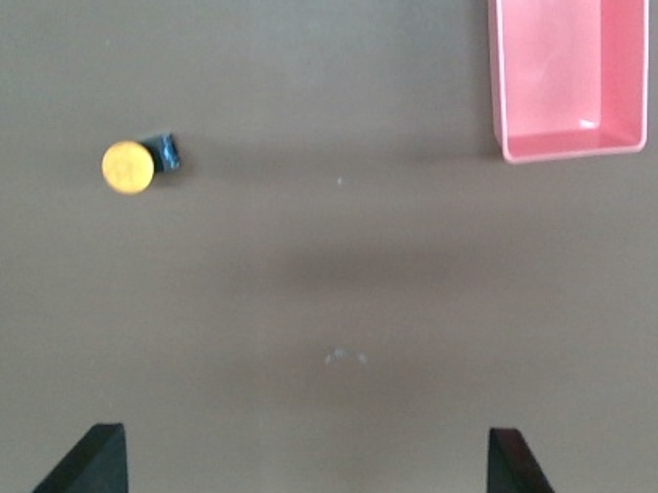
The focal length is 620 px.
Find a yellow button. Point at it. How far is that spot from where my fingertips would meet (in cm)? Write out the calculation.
Where the fingertips would meet: pixel (314, 443), depth: about 16.4 cm
Yellow button: pixel (126, 165), depth: about 46.7 cm
Ahead = object depth - fingertip depth = 46.7 - 16.4 = 30.3 cm
Right of the fingertips: about -16.4 cm
Down from the fingertips: about -10.1 cm
Straight-line distance = sqrt(ahead^2 + right^2 + down^2) = sqrt(30.3^2 + (-16.4)^2 + (-10.1)^2) = 35.9 cm
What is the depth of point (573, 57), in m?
0.516
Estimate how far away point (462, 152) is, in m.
0.539
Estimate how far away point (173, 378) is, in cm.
60.1
